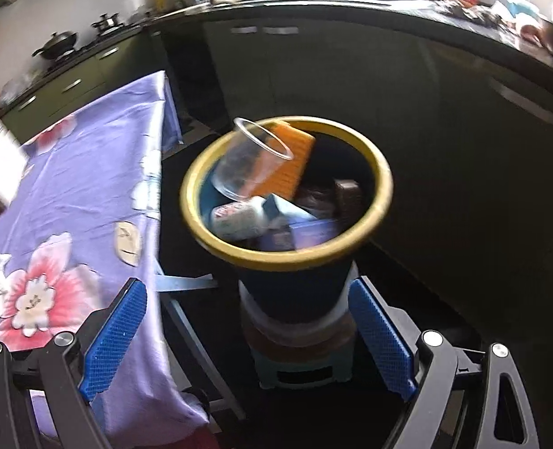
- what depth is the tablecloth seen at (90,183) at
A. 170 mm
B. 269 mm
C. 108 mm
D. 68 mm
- B. 269 mm
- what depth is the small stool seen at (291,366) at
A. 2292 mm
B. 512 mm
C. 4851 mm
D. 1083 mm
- B. 512 mm
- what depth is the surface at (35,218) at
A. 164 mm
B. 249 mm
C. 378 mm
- B. 249 mm
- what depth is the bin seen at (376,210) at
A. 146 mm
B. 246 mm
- B. 246 mm
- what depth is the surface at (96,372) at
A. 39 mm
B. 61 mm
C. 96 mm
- B. 61 mm
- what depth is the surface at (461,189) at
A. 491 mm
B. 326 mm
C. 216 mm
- A. 491 mm
